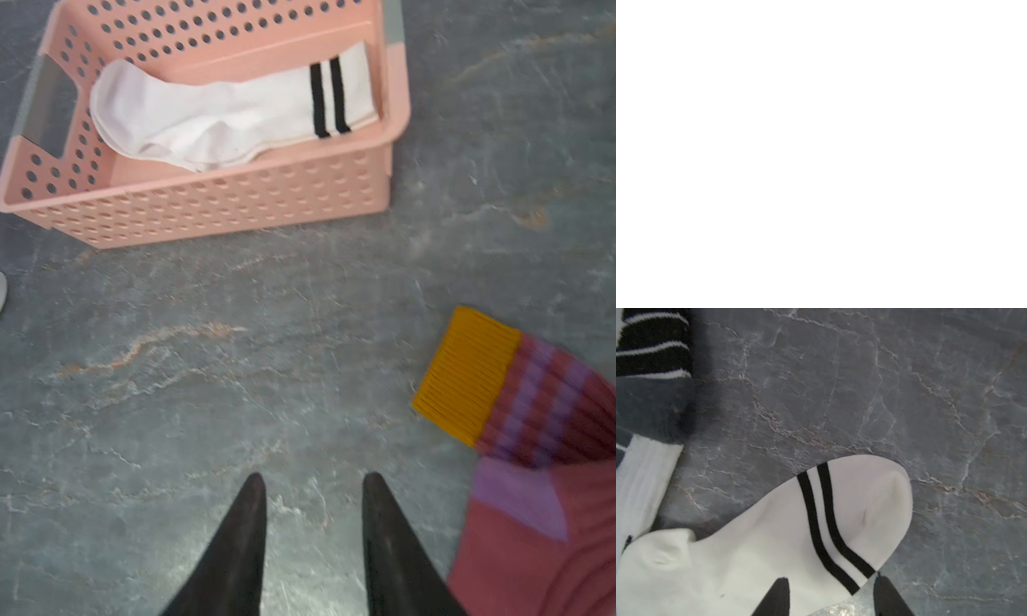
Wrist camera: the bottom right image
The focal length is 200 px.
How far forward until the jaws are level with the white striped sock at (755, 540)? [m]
0.029 m
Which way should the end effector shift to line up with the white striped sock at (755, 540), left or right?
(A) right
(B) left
(B)
